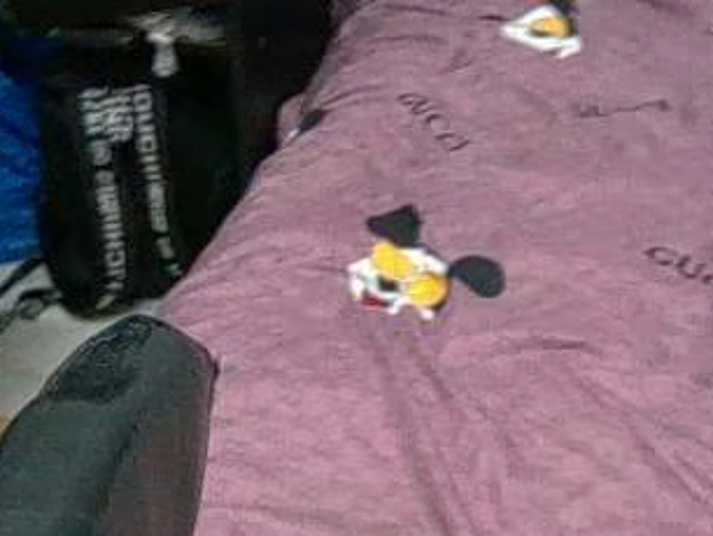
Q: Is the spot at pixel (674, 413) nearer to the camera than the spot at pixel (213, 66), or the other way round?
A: The spot at pixel (674, 413).
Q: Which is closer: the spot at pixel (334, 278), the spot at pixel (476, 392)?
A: The spot at pixel (476, 392).
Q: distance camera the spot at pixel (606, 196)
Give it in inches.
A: Approx. 31.1in.
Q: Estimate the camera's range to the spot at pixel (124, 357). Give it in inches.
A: Approx. 3.3in.
